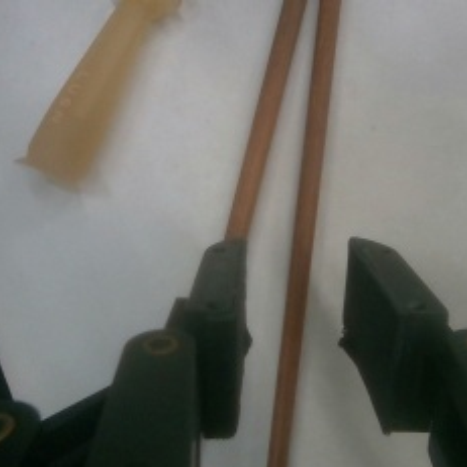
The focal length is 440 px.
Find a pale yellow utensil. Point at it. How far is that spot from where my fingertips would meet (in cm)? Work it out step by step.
Where the fingertips would meet: at (290, 268), depth ≈ 11.2 cm
Pale yellow utensil: at (94, 96), depth ≈ 14.3 cm
Ahead = object depth − fingertip depth = 14.3 − 11.2 = 3.1 cm
Right of the fingertips ≈ -6.2 cm
Down from the fingertips ≈ -5.4 cm
Distance = √(ahead² + right² + down²) = √(3.1² + (-6.2)² + (-5.4)²) = 8.8 cm
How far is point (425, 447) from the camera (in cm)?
12.8
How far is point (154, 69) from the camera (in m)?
0.155
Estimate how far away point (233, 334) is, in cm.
7.4
